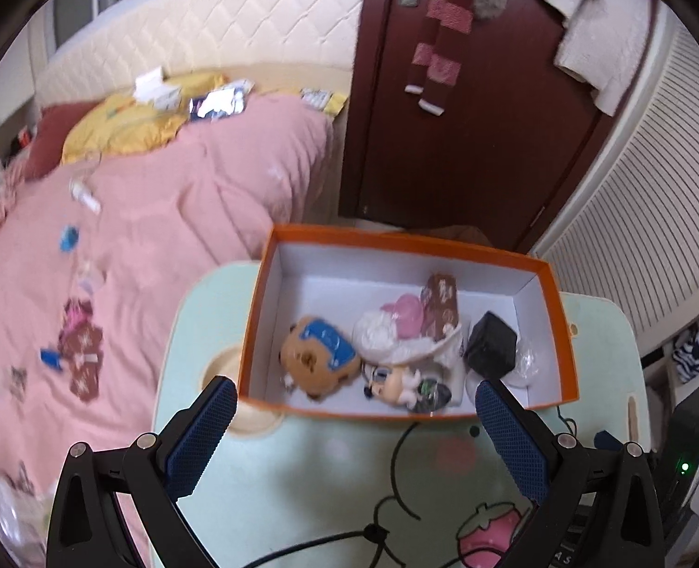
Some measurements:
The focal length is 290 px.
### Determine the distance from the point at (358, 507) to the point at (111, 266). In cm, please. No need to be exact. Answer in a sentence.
They're about 52cm apart.

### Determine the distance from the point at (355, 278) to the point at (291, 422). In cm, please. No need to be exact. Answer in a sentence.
They're about 12cm apart.

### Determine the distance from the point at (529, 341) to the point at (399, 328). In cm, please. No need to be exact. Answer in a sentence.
They're about 11cm apart.

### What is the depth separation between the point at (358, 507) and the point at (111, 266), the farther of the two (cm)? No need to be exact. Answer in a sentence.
Depth difference is 23cm.

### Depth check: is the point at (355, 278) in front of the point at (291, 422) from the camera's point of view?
No

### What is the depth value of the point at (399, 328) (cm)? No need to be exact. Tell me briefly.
Roughly 20cm from the viewpoint.

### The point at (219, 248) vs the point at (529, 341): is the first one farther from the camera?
Yes

